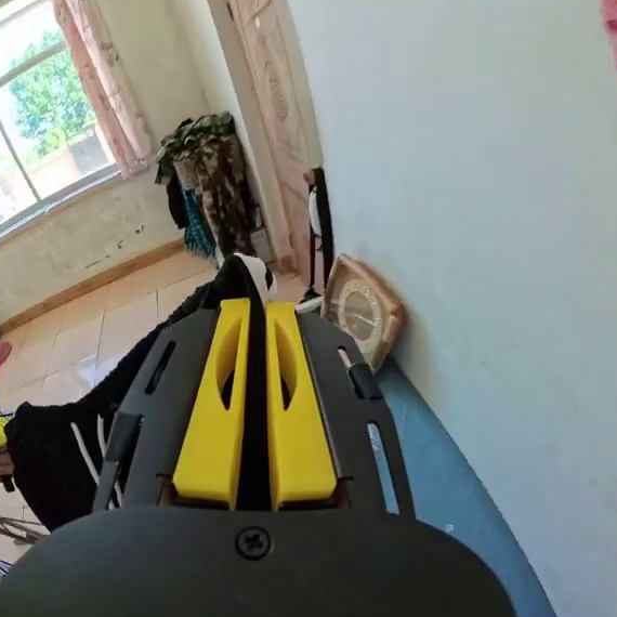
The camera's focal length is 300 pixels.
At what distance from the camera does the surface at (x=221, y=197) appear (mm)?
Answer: Depth: 1886 mm.
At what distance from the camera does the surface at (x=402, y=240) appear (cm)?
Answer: I'd estimate 79.8 cm.
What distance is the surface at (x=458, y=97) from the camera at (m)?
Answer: The depth is 0.441 m.
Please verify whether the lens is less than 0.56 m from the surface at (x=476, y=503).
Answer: no
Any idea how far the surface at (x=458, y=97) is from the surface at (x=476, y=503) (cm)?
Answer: About 98.6 cm, straight-line.
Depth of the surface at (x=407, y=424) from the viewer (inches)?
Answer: Estimated at 36.0 in.
